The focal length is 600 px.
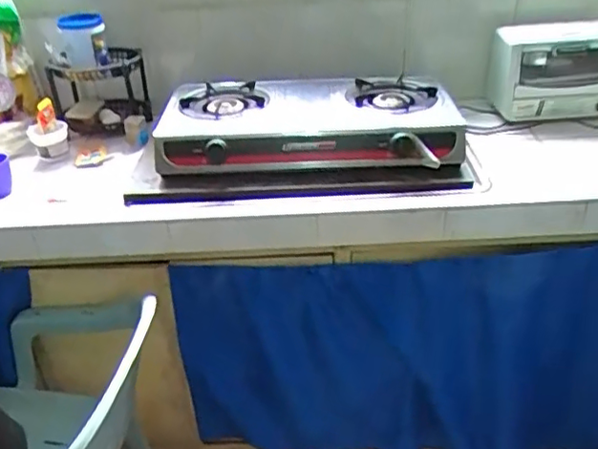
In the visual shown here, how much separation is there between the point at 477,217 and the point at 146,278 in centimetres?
73.3

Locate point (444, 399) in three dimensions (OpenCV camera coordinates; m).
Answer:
(0.392, 0.472, 1.621)

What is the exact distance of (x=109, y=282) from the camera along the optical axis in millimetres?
1359

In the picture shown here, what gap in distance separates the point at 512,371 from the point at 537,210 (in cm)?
52.6

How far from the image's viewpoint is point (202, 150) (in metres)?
1.303

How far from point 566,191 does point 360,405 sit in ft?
2.642

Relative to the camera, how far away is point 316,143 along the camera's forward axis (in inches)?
50.78

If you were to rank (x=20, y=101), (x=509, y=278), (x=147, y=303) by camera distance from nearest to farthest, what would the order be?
1. (x=147, y=303)
2. (x=509, y=278)
3. (x=20, y=101)

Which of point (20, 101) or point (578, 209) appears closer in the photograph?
point (578, 209)

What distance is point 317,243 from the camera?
1.311m

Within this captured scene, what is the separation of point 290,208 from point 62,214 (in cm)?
53.2

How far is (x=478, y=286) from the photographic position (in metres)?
1.405

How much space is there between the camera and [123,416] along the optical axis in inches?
47.08

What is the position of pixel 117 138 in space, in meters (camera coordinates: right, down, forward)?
(-0.464, -0.220, 1.534)

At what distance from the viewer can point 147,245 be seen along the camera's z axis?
1307 mm

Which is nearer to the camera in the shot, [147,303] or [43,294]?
[147,303]

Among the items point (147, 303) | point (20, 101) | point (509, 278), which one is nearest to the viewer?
point (147, 303)

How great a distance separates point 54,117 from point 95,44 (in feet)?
0.696

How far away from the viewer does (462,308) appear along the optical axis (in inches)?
57.06

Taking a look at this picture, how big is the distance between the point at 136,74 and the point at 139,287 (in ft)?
1.988

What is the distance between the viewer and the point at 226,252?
1.332 m

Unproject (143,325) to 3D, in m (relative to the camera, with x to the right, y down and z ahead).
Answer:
(-0.321, 0.208, 1.243)

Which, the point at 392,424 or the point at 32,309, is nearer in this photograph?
the point at 32,309
